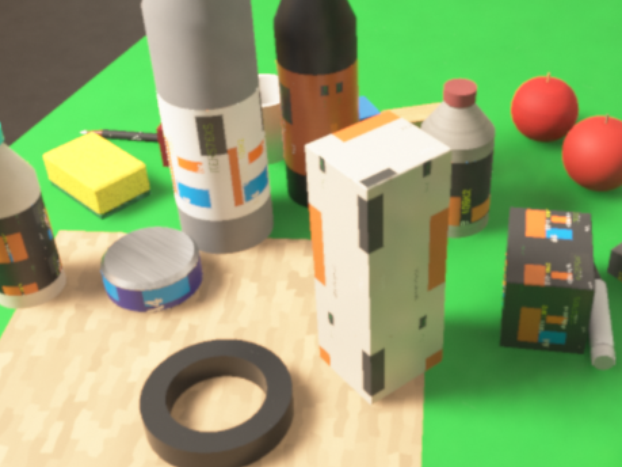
As for the pen near (125,135) and the box near (380,250), the farther away is the pen.
Of point (91,154) and the bottle near (8,219), the more remote from the camera is point (91,154).
In this image, the depth of point (411,322) is roughly 70.2cm.
